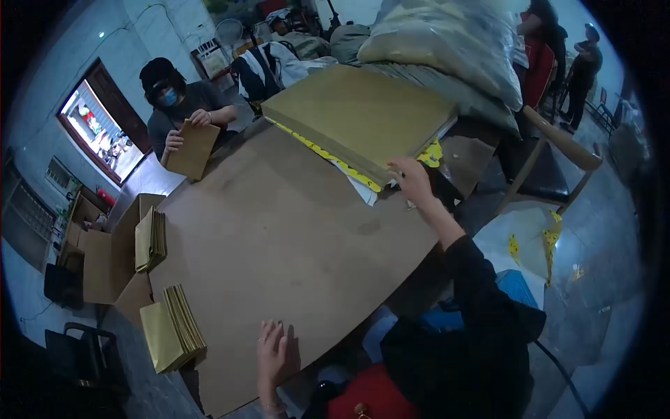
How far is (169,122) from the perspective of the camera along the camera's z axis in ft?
2.366

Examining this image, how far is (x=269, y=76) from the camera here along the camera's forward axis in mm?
1049

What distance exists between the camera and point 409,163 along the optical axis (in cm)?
43.0

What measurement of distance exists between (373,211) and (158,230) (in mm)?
881

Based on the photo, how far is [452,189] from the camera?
57.6 centimetres

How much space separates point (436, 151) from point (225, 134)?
3.286ft

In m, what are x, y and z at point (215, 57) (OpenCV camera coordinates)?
(-1.491, -2.057, 1.963)

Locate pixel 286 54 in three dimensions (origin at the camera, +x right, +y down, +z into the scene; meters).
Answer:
(-0.263, -0.990, 1.047)

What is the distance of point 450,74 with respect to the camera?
0.635 meters

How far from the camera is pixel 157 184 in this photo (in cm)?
186.0

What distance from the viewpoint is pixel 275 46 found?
0.993m

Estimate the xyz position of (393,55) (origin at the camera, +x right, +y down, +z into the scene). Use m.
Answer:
(0.294, -0.713, 0.743)

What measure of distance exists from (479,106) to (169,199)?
1417 mm

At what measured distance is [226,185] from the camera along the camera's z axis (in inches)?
30.19

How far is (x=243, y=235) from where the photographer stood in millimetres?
692

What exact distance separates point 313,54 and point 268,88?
478 mm

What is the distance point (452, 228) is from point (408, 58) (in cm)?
78.1

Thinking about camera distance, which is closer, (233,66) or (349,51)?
(233,66)

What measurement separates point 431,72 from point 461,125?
26.0 cm
